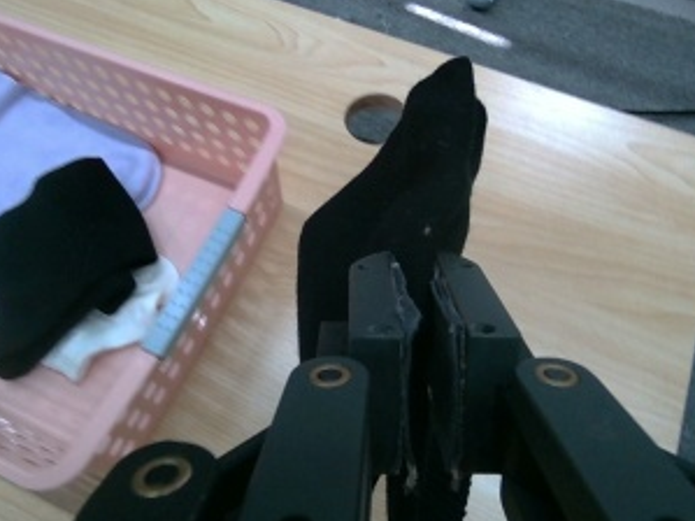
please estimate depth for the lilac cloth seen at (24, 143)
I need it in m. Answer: 0.365 meters
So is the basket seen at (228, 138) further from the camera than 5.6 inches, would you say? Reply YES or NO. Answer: YES
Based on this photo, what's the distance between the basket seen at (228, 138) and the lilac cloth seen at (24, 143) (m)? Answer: 0.164 meters
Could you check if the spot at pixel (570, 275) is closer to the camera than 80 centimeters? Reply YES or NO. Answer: YES
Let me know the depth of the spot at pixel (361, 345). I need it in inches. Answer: 3.0 inches
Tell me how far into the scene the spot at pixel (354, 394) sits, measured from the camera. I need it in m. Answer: 0.067 meters
